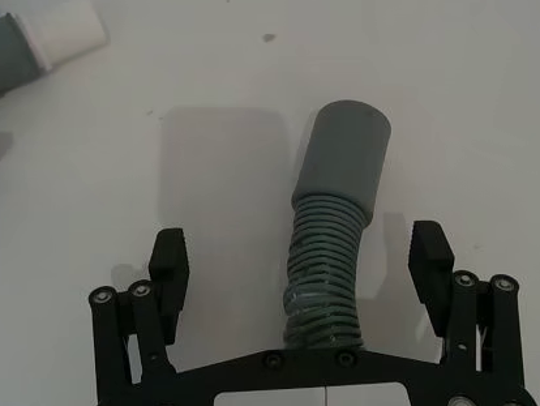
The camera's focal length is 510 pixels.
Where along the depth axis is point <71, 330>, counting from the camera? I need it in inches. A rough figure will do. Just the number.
6
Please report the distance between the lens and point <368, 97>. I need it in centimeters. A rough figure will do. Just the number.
19
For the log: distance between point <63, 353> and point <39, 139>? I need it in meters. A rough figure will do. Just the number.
0.07
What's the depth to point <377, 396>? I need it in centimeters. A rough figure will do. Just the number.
11
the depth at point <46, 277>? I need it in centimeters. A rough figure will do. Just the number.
16
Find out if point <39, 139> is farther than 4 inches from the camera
Yes
